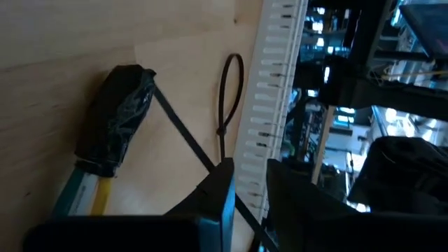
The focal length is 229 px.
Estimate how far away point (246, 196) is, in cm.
28.2
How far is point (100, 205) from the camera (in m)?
0.099
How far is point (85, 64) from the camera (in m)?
0.081
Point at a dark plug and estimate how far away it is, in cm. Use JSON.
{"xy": [116, 119], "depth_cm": 8.5}
